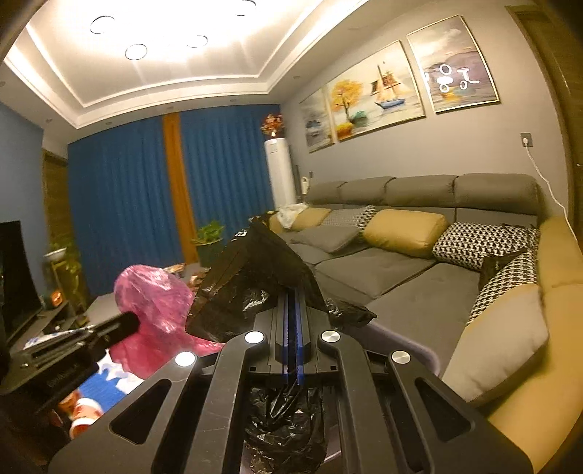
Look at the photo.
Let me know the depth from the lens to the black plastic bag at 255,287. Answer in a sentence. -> I'd say 0.4 feet.
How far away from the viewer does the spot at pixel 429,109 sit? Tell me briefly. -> 4.4 feet from the camera.
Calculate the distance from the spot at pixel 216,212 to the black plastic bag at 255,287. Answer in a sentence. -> I'd say 10.9 feet.
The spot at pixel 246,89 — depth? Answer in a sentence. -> It's about 9.1 feet away.
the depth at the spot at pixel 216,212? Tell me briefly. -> Depth: 10.6 feet.
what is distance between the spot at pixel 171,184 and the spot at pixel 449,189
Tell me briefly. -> 10.9 feet or so.
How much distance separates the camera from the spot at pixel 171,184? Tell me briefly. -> 9.5 feet.
